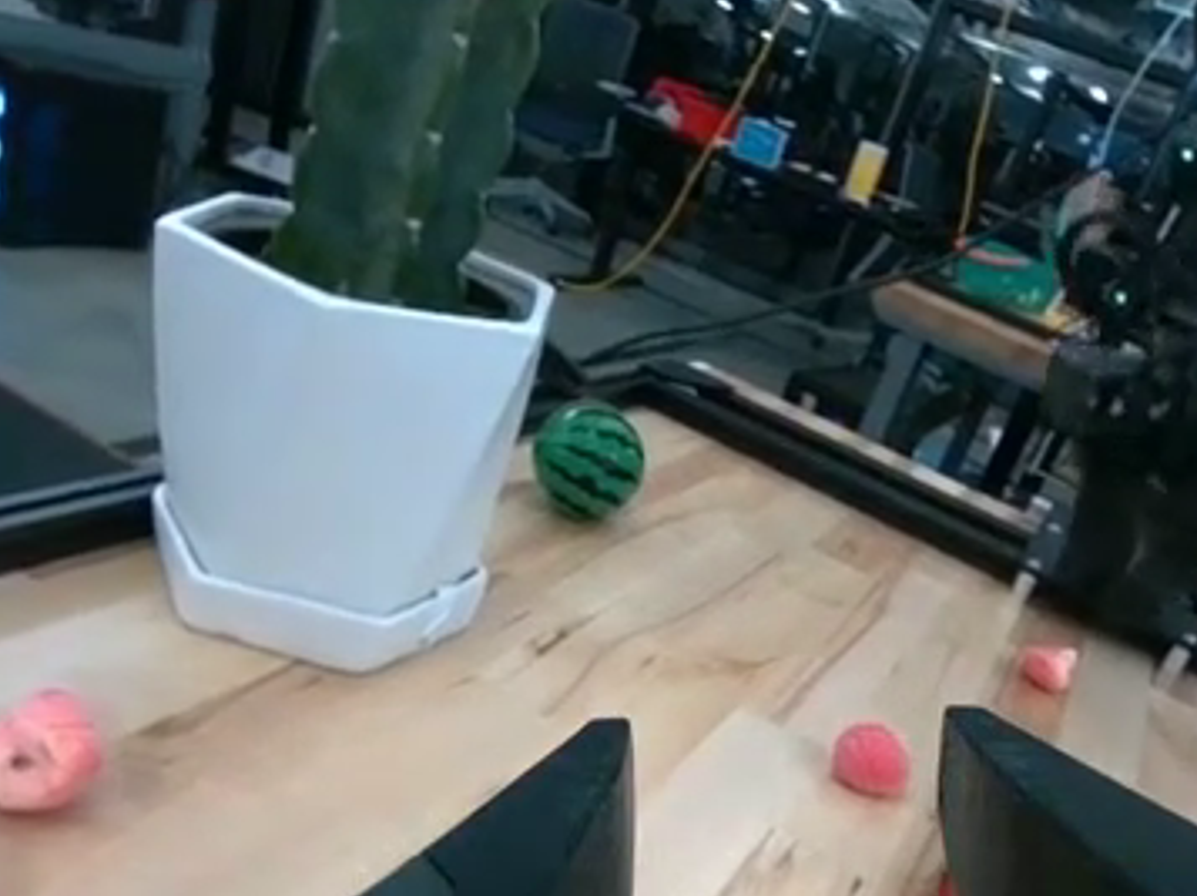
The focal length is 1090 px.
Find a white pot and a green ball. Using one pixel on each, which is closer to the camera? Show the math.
White pot: pixel (340, 404), depth ≈ 35.4 cm
Green ball: pixel (591, 458), depth ≈ 57.8 cm
Compare the depths: 35.4 < 57.8
Closer: white pot
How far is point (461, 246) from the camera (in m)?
0.391
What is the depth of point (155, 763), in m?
0.334
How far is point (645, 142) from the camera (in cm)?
433.3
